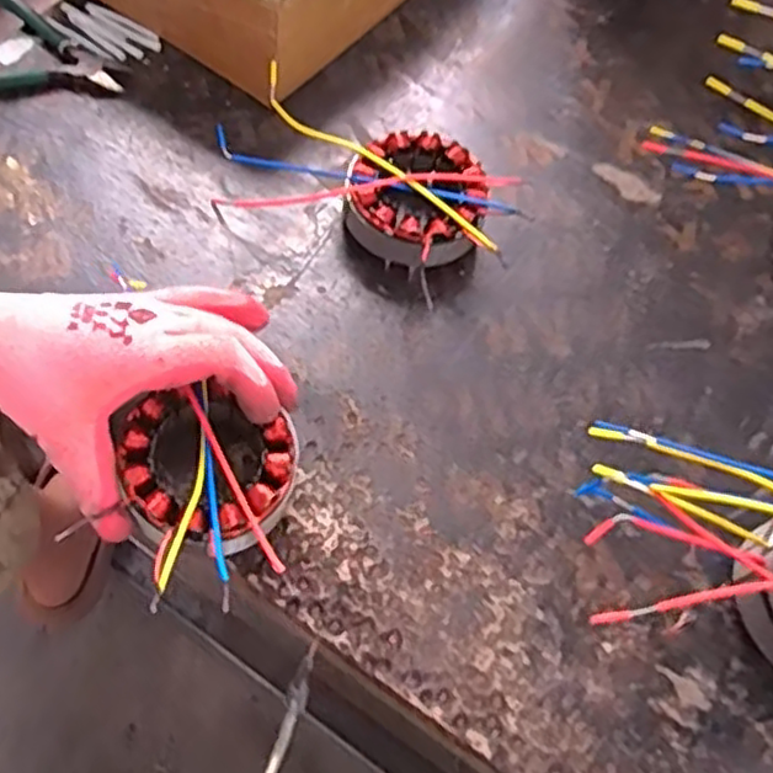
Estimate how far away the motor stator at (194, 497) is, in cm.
38.9
